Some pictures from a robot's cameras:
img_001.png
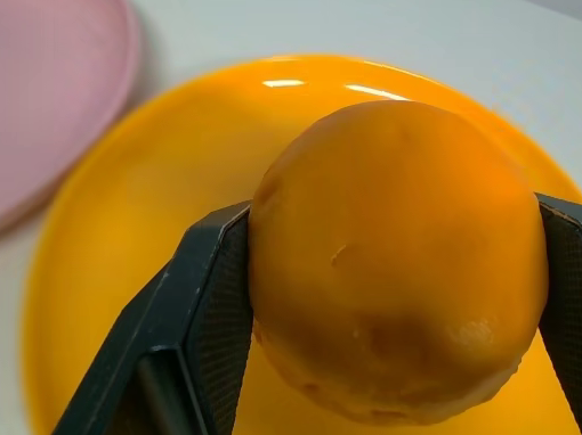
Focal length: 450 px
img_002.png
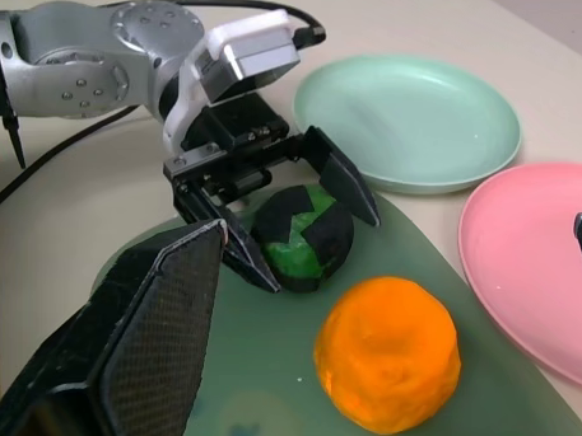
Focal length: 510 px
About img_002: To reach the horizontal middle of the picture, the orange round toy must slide left.
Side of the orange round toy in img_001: right.
